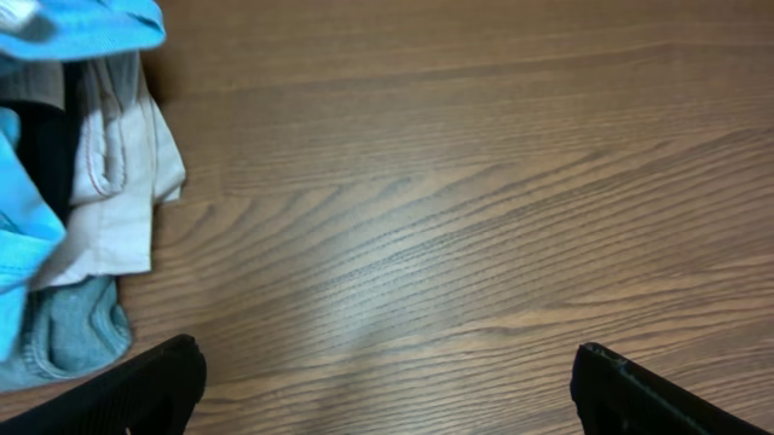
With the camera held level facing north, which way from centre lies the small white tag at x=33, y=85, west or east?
West
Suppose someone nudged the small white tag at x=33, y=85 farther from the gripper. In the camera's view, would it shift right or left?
Left
